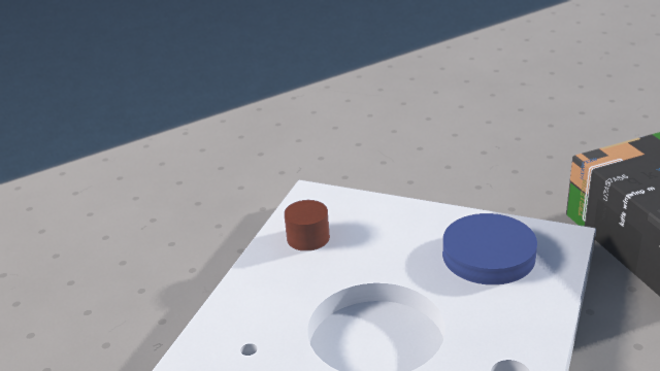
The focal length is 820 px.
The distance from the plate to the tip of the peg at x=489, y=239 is 0.009 m.
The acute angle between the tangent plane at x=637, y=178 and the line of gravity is 90°.
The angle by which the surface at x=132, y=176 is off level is 0°.
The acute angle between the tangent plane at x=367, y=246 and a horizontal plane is 0°.
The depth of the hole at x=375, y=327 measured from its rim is 0.010 m.
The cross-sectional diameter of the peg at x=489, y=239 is 0.040 m.
